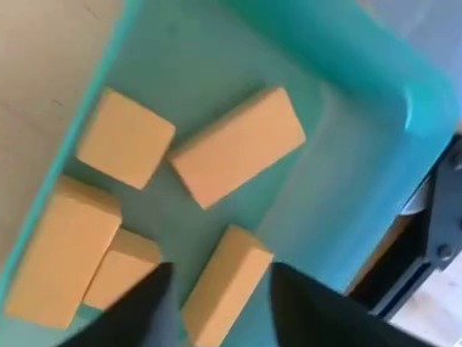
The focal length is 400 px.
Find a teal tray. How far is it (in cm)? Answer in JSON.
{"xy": [199, 50], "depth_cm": 17.7}
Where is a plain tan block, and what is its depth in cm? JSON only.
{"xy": [257, 133], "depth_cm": 17.9}
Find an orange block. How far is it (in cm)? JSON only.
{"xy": [133, 257], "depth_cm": 17.0}
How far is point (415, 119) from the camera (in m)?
0.159
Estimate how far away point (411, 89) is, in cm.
15.4
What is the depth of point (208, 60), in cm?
18.0
